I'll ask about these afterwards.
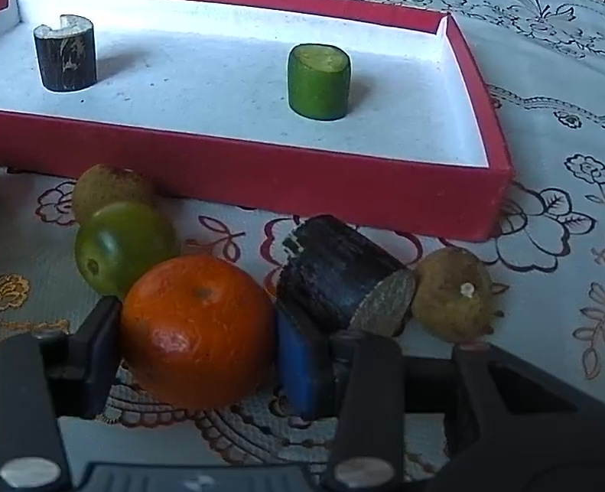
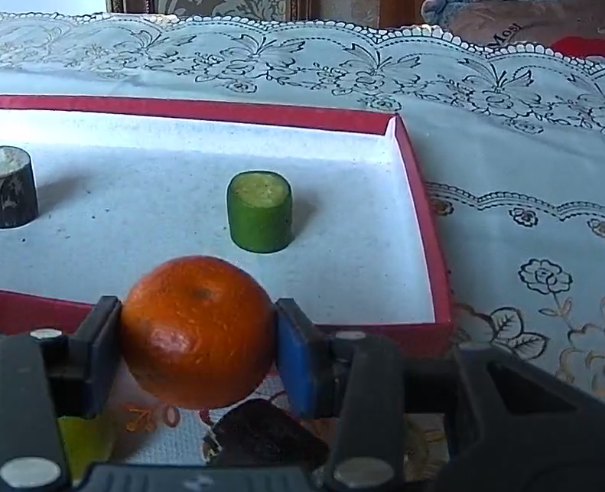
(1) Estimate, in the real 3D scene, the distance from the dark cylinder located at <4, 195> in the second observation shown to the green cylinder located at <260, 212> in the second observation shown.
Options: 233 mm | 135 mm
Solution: 135 mm
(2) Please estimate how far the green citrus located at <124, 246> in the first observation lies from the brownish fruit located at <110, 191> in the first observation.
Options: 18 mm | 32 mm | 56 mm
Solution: 32 mm
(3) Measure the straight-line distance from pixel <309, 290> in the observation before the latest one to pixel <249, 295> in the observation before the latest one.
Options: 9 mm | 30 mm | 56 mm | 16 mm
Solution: 30 mm
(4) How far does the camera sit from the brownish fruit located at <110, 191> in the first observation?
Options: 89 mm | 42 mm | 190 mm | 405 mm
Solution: 190 mm
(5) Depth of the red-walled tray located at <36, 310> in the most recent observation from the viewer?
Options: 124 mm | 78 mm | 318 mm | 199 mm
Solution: 199 mm
